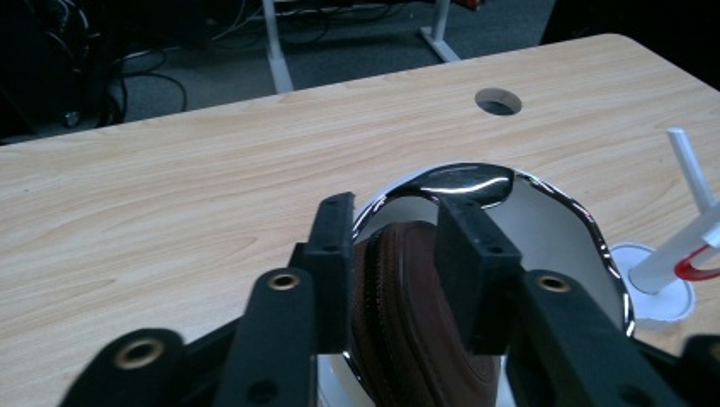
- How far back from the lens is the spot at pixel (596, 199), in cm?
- About 31.2cm.
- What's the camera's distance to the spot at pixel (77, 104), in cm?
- About 127.4cm.
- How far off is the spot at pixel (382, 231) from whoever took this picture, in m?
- About 0.161m.
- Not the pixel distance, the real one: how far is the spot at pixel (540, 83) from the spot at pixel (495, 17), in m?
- About 2.005m.
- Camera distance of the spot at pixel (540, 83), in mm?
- About 420mm.
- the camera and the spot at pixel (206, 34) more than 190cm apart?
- No.
